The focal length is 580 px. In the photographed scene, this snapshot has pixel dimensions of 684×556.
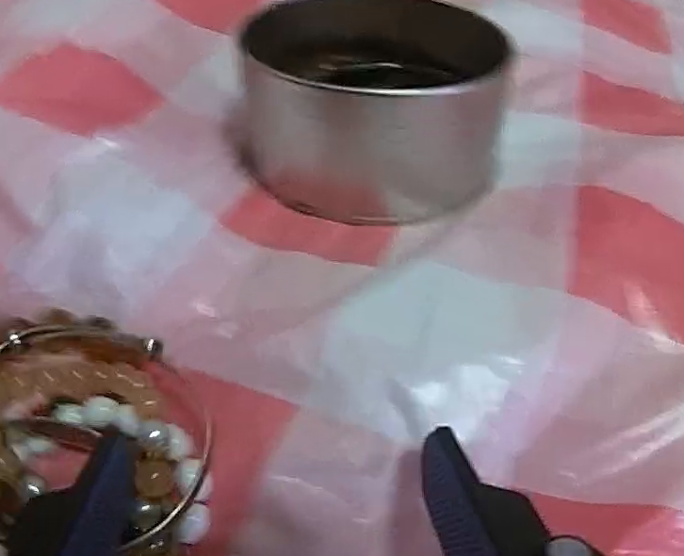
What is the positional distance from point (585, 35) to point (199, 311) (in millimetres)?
260

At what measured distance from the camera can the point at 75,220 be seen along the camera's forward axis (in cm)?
16.9

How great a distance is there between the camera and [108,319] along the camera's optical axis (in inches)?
6.04

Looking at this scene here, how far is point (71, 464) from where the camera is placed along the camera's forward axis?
0.12 metres

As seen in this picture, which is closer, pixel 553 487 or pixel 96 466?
pixel 96 466

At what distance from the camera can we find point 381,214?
0.19m

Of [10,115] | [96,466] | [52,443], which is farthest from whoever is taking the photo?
[10,115]

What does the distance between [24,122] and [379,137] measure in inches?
4.97

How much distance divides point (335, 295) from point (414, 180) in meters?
0.05

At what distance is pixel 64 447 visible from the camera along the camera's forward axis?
0.13m

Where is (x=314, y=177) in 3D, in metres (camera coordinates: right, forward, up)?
(-0.009, 0.186, 0.033)

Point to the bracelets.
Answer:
[59, 433]

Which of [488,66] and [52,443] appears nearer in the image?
[52,443]

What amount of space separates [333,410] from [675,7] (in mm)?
376

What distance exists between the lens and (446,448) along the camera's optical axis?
4.33 inches

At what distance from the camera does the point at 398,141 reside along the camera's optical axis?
0.17 m

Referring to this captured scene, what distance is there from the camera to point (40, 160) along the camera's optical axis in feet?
0.58

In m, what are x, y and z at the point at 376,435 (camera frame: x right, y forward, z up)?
(0.008, 0.132, -0.037)
